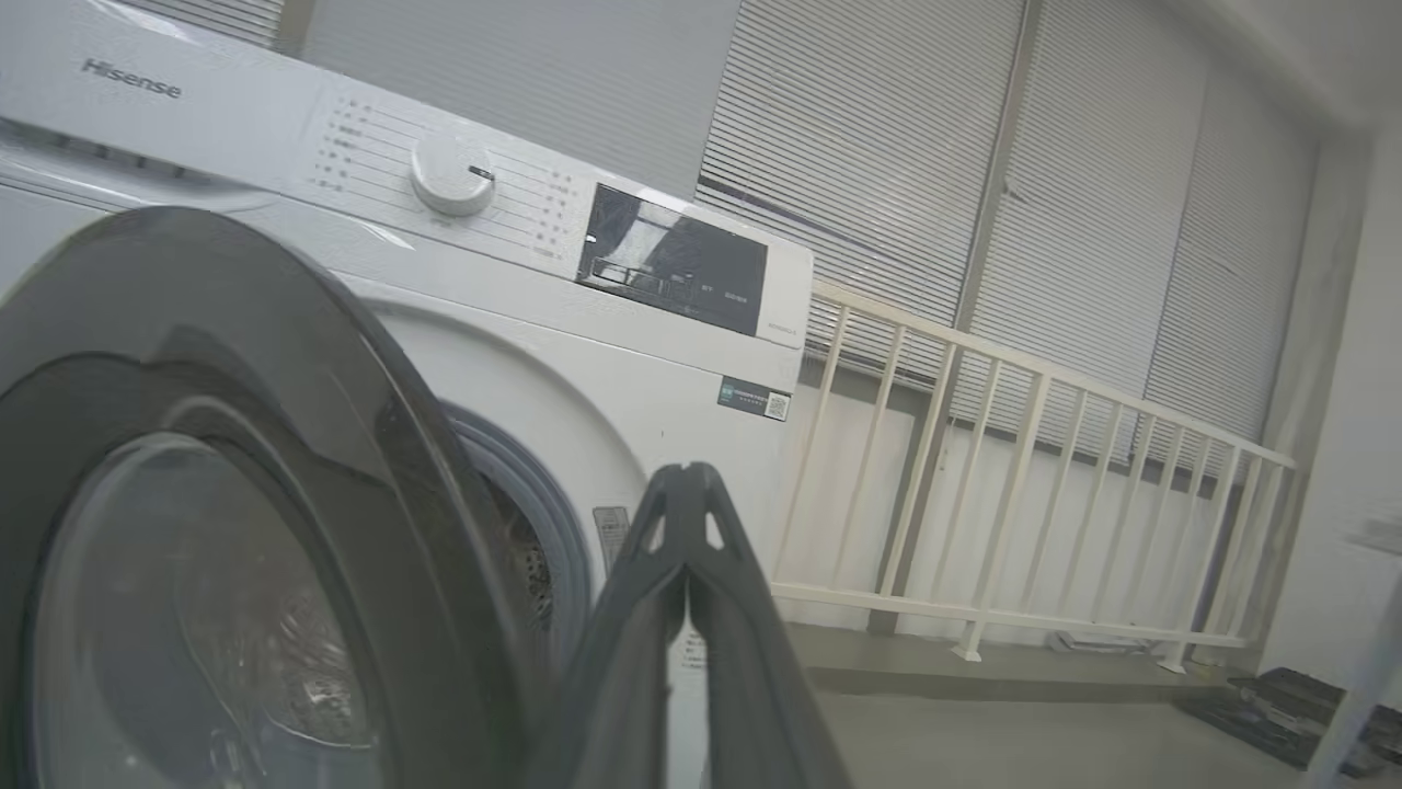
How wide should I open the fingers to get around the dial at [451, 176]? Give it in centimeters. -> 5.2 centimeters
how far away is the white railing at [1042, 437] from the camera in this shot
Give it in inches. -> It's 59.4 inches away.
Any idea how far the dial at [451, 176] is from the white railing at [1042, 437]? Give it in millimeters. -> Just about 1634 millimeters.
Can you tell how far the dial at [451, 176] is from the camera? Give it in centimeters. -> That's 35.8 centimeters.
